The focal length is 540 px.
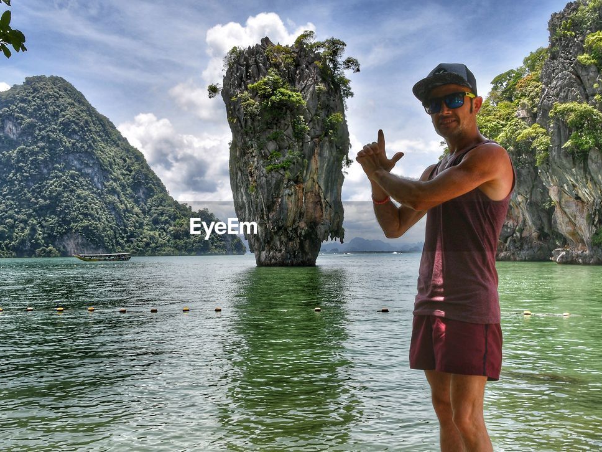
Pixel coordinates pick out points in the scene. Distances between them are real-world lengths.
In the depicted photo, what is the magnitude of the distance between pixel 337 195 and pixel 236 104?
13902 mm

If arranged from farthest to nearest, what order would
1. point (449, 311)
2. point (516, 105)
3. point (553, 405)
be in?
point (516, 105) > point (553, 405) > point (449, 311)

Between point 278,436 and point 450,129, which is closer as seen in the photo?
point 450,129

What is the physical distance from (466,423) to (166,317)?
557 inches

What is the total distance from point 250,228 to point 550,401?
50841 millimetres

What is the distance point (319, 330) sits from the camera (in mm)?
12195

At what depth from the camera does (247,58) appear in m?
55.2

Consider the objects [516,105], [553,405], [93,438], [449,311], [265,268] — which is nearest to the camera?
[449,311]

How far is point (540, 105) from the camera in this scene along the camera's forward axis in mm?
54591

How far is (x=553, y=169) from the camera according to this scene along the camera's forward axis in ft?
171

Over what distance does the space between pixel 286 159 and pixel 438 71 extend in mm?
48998

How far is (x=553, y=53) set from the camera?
5316cm

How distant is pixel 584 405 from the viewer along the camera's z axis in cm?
604

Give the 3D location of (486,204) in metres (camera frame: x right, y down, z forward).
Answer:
(0.87, -0.10, 2.53)

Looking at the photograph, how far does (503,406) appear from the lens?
239 inches

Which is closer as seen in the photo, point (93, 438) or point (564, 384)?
point (93, 438)

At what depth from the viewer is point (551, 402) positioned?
20.3ft

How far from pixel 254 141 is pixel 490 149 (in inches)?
2062

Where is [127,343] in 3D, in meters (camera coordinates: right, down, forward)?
(-3.58, 2.43, 11.01)

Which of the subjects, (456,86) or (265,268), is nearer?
(456,86)

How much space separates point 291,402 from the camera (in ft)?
20.8

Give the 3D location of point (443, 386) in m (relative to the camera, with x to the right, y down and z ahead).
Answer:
(0.68, 0.77, 2.59)

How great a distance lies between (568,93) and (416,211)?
54.5 meters
